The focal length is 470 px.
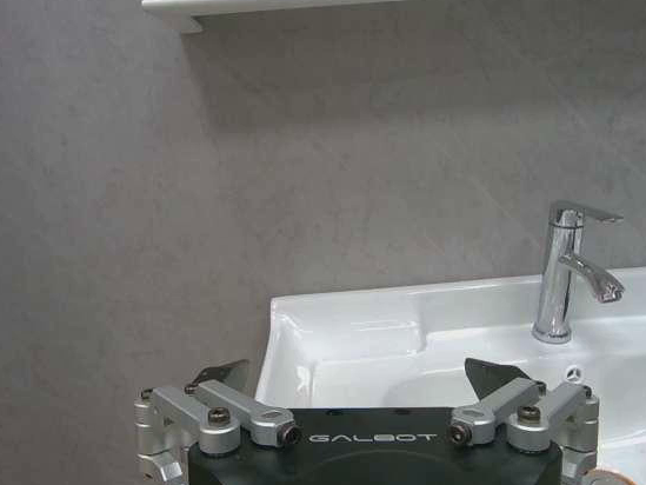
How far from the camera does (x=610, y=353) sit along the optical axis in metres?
0.588

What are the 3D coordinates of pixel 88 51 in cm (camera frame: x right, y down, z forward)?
(-30.1, -24.5, 60.6)

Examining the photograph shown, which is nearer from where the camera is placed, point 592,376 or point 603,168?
point 592,376

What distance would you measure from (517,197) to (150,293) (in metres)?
0.553

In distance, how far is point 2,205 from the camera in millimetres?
655

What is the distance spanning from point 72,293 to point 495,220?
24.90 inches

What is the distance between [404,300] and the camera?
0.664m

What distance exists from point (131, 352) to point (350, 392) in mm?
360

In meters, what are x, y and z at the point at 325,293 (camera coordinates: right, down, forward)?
(0.003, 0.077, 0.683)

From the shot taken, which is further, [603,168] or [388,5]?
[603,168]

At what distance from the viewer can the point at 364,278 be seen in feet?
2.239

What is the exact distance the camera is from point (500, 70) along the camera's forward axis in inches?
24.07

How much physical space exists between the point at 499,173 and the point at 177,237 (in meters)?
0.465

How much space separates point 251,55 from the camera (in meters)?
0.604

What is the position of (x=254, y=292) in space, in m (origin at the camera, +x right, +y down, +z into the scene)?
(-0.101, 0.075, 0.687)

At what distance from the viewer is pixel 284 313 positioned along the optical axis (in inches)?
26.00

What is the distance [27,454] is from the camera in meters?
0.761

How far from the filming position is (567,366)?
587mm

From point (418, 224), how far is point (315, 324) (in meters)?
0.205

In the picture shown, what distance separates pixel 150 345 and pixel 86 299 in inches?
4.53
